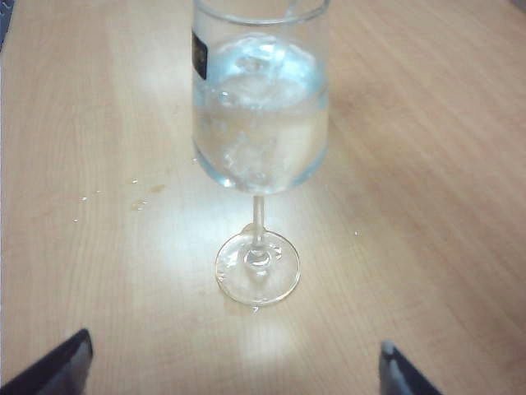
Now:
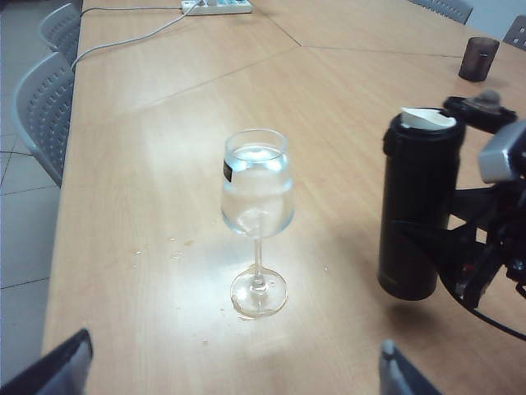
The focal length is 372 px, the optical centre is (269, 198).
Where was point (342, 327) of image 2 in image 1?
[382, 328]
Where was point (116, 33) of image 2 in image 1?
out of view
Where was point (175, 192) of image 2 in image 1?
[144, 115]
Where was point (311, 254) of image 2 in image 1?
[335, 212]
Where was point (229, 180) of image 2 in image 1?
[203, 76]
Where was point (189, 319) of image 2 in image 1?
[150, 307]
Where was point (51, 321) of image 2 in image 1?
out of view
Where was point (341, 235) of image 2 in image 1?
[378, 186]
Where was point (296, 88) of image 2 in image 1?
out of view
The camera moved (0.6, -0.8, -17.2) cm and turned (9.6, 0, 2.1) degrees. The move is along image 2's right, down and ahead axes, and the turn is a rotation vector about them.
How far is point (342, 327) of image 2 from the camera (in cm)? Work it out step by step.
Match in image 1: (382, 328)
Lens distortion: small
Without the rotation = (382, 328) rotated by (-9.6, 0, -2.1) degrees = (397, 398)
Disparity in y = 398 - 327 = 71 px
Pixels from centre = 398 - 198 = 200 px
Depth = (focal length * move down - pixels from centre * move ahead) / disparity = (372 * (-0.8) - 200 * (-17.2)) / 71 = (-297.6 - (-3440)) / 71 = 3142.4 / 71 = 44.3 cm
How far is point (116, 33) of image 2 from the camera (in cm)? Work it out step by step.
Match in image 1: out of view, so can't triangulate
Depth ~ 128.4 cm
